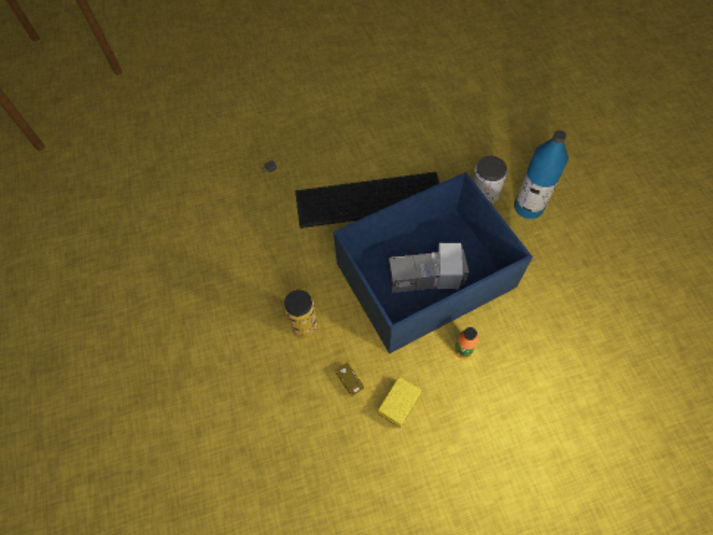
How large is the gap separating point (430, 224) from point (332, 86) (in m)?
0.641

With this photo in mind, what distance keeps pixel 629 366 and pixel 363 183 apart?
882mm

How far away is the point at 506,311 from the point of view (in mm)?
1459

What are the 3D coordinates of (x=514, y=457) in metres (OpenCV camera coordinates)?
(0.371, 0.444, 1.284)

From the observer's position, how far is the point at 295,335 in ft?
4.707

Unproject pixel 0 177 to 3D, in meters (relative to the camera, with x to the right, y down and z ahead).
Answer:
(-1.093, -0.278, 1.711)

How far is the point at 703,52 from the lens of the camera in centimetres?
191.1

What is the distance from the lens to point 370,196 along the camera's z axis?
1.626m

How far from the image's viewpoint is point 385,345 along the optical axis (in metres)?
1.412

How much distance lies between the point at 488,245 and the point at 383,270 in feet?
0.984

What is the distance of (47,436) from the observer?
1.335 meters

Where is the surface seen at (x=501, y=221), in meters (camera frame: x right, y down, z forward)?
(0.371, -0.118, 1.394)

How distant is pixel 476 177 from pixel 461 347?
0.502 metres

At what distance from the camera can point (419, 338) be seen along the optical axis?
1.427 metres

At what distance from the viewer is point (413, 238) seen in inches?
61.85

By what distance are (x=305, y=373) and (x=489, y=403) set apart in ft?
1.517

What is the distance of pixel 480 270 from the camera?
1516 millimetres

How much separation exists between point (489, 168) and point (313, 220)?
52.2cm
